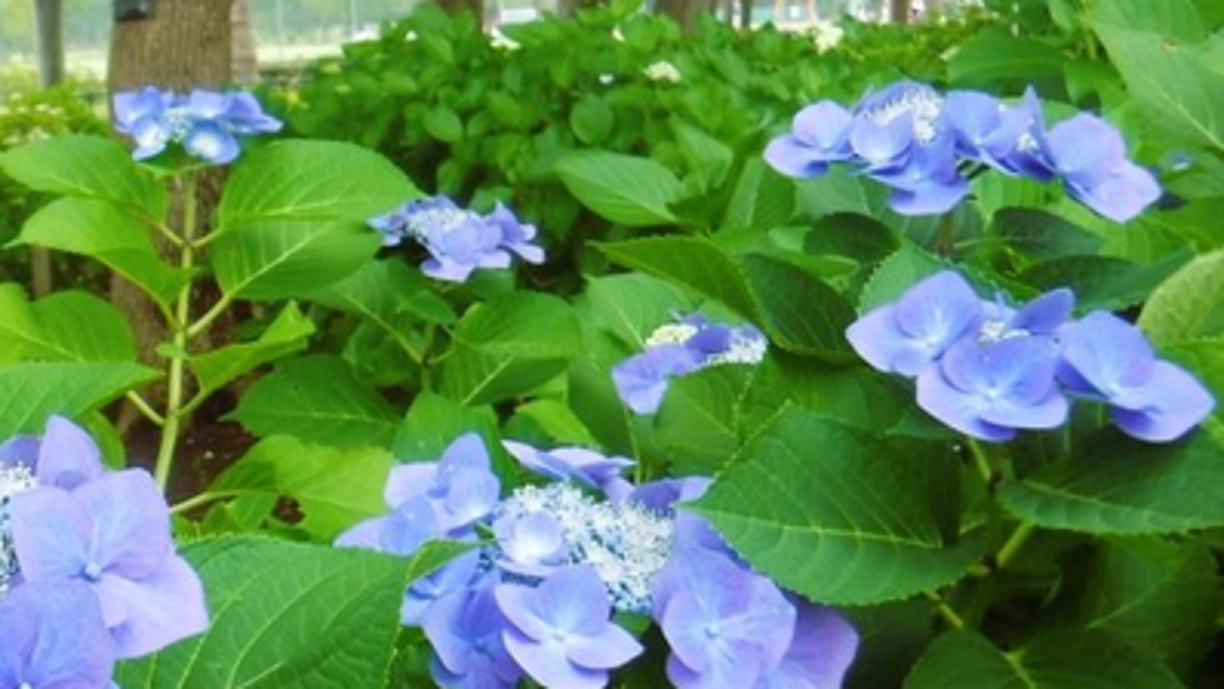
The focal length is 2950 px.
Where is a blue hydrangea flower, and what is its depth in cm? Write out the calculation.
Pixel: (598, 579)
Edges: (352, 530), (844, 665)
Span in pixels = sqrt((844 - 352)^2 + (665 - 530)^2) = 510 px
True span ≈ 15.4 cm
Distance = focal length * true span / span in pixels = 2950 * 15.4 / 510 = 89.1 cm
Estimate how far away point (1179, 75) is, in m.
1.17
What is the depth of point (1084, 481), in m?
0.89
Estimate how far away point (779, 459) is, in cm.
89.3
